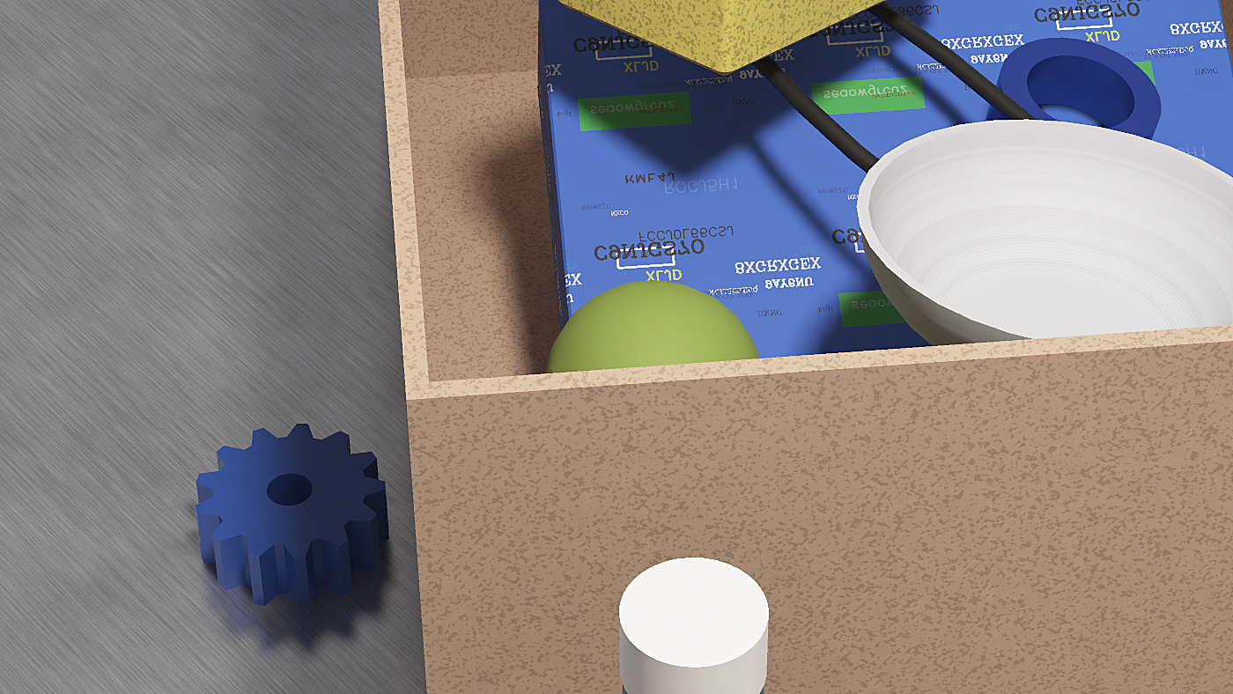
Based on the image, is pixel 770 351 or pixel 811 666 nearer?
pixel 811 666

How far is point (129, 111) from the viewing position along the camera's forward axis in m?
1.165

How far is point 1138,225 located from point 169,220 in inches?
14.47

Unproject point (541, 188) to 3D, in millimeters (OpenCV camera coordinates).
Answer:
(-25, -53, 1127)

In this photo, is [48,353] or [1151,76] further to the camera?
[48,353]

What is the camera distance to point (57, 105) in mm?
1168

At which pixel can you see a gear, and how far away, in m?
(291, 515), 0.988 m

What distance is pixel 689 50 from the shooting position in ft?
2.993

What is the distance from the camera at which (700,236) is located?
0.975 meters

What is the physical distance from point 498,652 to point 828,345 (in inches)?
8.07

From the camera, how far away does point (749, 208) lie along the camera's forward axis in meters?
0.980

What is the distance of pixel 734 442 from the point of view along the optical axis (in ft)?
2.468

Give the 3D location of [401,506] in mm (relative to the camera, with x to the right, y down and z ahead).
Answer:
(-66, 49, 1021)

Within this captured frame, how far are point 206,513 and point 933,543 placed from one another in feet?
0.937

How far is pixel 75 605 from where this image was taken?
991 mm

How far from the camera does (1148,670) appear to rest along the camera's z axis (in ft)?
2.684

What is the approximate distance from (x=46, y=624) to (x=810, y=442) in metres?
0.319

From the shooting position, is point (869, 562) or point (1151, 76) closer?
point (869, 562)
